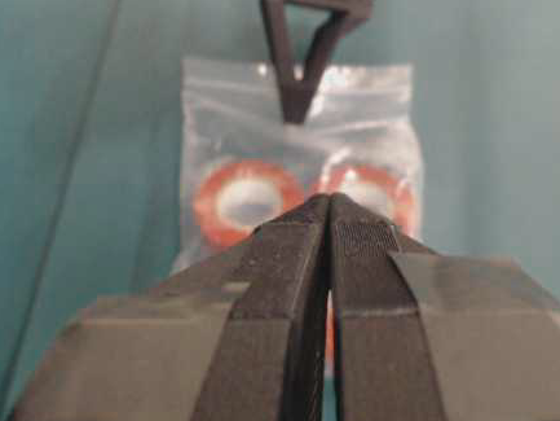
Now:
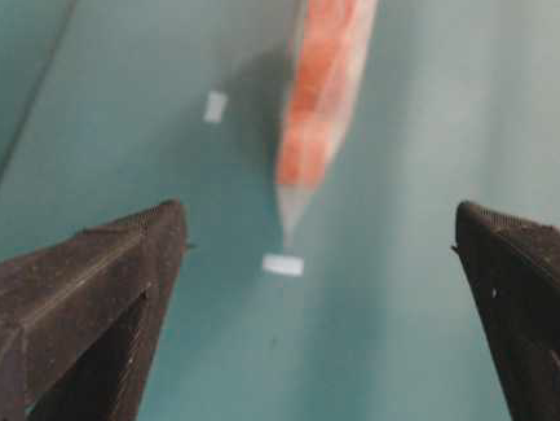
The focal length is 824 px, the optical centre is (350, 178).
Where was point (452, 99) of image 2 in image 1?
[427, 206]
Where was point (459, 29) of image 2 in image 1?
[426, 138]
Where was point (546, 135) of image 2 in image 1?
[521, 225]
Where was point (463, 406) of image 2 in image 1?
out of view
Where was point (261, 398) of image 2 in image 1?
out of view
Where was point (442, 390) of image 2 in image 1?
out of view
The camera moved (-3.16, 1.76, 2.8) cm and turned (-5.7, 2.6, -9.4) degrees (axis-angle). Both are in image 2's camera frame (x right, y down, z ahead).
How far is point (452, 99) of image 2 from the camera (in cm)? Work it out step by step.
Match in image 1: (427, 206)
Lens distortion: small
Corrected for the turn = (427, 206) rotated by (5.7, -2.6, 9.4) degrees = (391, 133)
Disparity in x = 391 - 452 = -61 px
Pixels from centre = 391 - 350 = 41 px
Depth = (focal length * move right - pixels from centre * move ahead) / disparity = (824 * (-3.16) - 41 * 2.8) / (-61) = (-2603.84 - 114.8) / (-61) = -2718.64 / (-61) = 44.6 cm
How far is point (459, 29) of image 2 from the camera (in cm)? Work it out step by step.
Match in image 1: (426, 138)
Lens distortion: small
Corrected for the turn = (426, 138) rotated by (5.7, -2.6, 9.4) degrees = (401, 66)
Disparity in x = 401 - 459 = -58 px
Pixels from centre = 401 - 350 = 51 px
Depth = (focal length * move right - pixels from centre * move ahead) / disparity = (824 * (-3.16) - 51 * 2.8) / (-58) = (-2603.84 - 142.8) / (-58) = -2746.64 / (-58) = 47.4 cm
